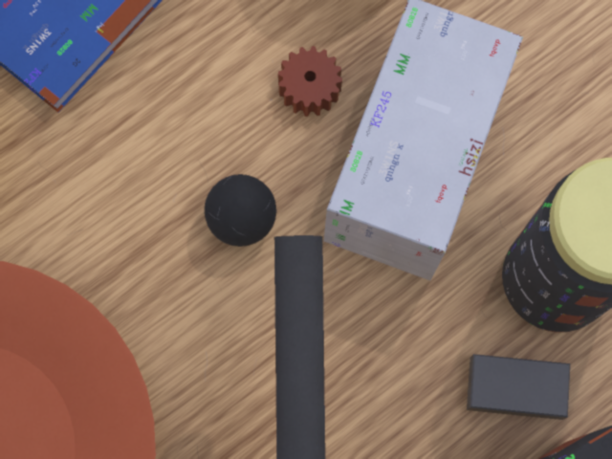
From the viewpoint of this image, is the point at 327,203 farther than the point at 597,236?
Yes

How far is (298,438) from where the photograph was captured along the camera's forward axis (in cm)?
56.2

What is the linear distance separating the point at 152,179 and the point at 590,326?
25.9 centimetres

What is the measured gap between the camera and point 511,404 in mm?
679

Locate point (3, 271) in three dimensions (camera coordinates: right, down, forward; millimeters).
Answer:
(-164, 23, 691)

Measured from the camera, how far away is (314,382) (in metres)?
0.565

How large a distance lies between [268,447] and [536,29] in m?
0.288

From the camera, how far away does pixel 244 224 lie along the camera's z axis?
2.233ft

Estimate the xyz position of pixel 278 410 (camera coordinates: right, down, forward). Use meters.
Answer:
(-0.012, 0.081, 0.568)

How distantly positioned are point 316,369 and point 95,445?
0.171 meters

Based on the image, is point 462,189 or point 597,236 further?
point 462,189

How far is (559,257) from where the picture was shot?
1.925ft

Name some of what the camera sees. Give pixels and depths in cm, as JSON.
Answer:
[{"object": "ball", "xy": [240, 210], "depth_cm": 67.9}, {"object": "gear", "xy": [305, 73], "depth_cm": 72.1}]

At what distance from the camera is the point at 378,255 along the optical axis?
2.295 feet

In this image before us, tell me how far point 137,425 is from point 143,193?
13.3 cm

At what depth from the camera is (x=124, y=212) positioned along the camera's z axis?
71.9 cm

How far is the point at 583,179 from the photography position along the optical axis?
578 millimetres

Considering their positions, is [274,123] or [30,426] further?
[274,123]
